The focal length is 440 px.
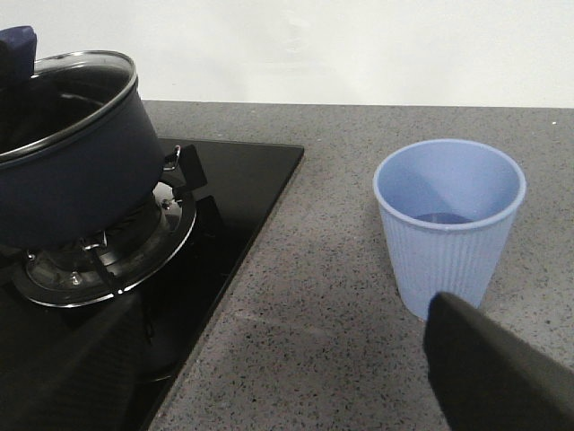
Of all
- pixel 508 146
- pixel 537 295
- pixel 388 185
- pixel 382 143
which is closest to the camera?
pixel 388 185

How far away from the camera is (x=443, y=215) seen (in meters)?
0.311

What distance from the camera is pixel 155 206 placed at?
42.1 cm

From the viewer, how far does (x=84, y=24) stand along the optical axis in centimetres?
61.5

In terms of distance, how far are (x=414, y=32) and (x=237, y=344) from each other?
1.208ft

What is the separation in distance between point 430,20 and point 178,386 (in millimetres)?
419

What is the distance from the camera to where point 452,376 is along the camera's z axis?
97mm

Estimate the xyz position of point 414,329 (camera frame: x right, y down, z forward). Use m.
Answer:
(0.086, 0.085, 0.305)

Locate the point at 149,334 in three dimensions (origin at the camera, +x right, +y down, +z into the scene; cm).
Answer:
(-10.8, 9.8, 33.9)

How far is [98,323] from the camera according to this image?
9.0 cm

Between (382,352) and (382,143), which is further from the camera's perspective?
(382,143)

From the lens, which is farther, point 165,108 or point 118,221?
point 165,108

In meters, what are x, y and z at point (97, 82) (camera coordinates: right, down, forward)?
(-0.159, -0.102, 0.365)

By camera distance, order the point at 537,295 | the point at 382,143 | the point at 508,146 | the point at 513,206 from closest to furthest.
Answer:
the point at 513,206, the point at 537,295, the point at 508,146, the point at 382,143

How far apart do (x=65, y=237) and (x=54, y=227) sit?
0.039 feet

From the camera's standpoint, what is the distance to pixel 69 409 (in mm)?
74

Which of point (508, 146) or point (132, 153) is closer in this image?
point (132, 153)

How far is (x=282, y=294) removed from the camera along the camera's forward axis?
1.147 feet

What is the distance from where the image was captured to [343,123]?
0.522m

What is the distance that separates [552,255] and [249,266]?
0.236 m

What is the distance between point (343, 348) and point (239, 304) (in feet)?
0.300

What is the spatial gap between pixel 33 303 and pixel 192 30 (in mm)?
369

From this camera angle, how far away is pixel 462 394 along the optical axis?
0.092 m
